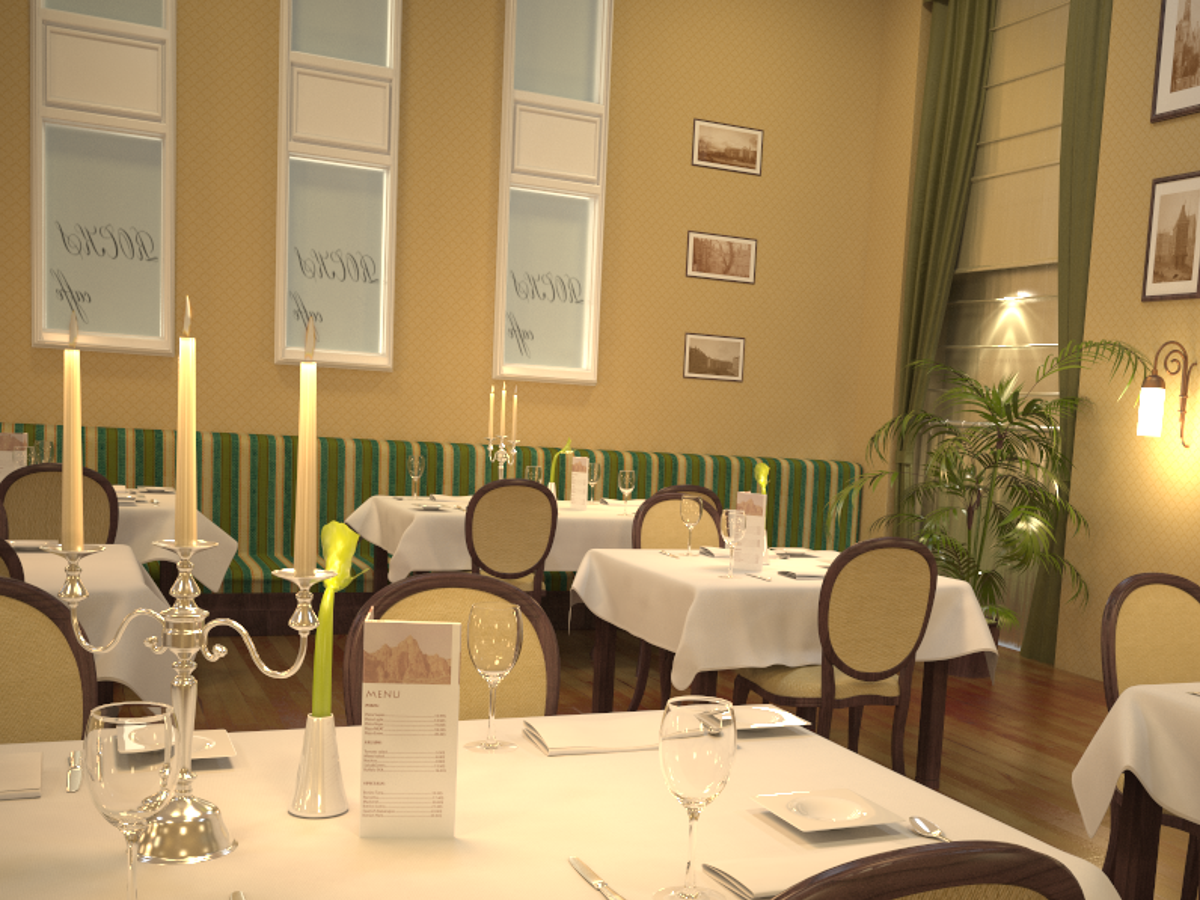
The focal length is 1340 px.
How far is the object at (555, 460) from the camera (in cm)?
714.8
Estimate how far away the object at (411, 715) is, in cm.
168.2
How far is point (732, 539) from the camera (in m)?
4.47
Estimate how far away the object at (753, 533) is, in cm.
481.0
